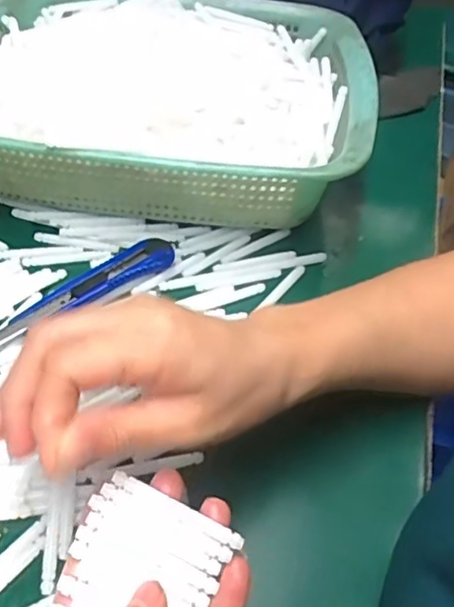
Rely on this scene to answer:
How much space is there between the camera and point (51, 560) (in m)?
0.288

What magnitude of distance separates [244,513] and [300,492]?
0.034 m

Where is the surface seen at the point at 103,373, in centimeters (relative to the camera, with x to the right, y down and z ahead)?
(-4.6, 2.6, 22.6)

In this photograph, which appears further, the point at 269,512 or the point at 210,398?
the point at 269,512

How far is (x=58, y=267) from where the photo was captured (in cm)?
40.0

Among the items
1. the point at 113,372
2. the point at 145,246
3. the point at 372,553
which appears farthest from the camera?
the point at 145,246

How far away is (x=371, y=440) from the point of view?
35.5 centimetres

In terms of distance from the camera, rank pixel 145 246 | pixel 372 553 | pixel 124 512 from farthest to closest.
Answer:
pixel 145 246, pixel 372 553, pixel 124 512

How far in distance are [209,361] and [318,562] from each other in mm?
131

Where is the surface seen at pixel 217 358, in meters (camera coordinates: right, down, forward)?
(-0.004, 0.022, 0.247)

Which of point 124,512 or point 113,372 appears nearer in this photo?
point 113,372

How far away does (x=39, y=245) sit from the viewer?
1.343 feet

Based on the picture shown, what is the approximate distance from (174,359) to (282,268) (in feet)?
0.652

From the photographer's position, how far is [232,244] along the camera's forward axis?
1.401 ft

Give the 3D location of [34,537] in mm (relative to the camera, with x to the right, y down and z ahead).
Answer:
(-93, 113, 293)

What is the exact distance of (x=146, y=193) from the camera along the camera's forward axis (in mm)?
398

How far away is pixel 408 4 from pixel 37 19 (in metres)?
0.325

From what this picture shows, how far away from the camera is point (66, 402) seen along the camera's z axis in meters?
0.225

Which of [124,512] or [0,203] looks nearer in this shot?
[124,512]

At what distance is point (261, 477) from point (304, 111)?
25.6 cm

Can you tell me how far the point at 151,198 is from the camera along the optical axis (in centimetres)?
40.1

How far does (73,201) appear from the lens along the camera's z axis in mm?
411

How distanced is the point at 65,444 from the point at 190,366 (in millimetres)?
55
